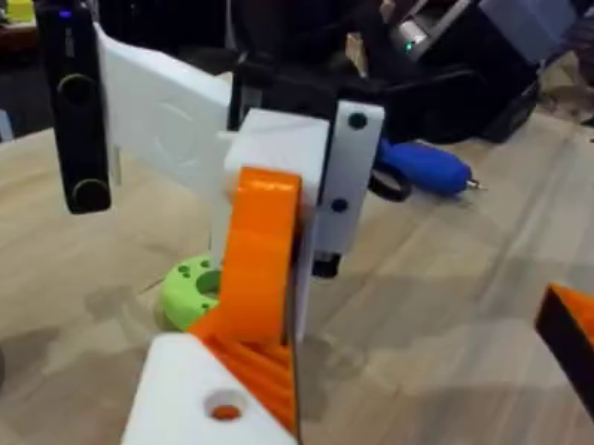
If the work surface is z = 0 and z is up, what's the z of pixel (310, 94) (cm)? It's 21.3cm up.
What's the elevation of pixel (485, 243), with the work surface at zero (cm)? Its height is 0.0cm.
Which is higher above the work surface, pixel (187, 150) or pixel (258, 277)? It's pixel (258, 277).
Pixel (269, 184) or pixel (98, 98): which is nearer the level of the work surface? Pixel (98, 98) is lower.
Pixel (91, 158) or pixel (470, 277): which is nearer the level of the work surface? Pixel (470, 277) is lower.
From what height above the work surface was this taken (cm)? It's 28.4cm up.
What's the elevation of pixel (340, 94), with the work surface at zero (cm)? Its height is 21.4cm.
